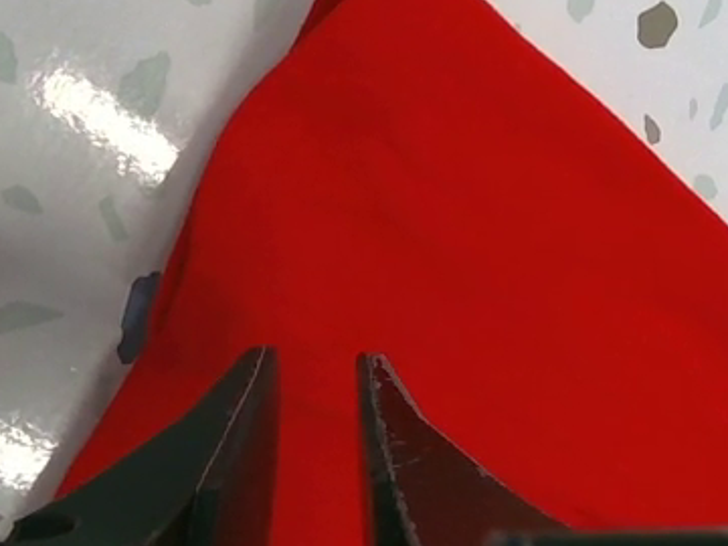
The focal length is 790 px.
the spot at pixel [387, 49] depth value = 19 cm
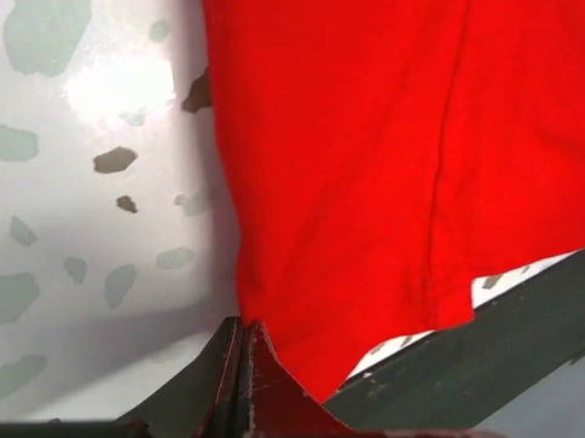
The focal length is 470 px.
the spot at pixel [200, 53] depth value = 12 cm
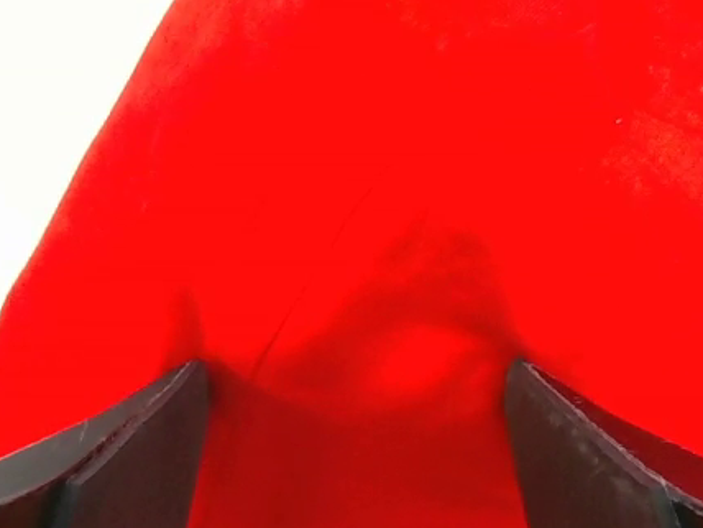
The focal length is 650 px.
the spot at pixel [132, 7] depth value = 15 cm
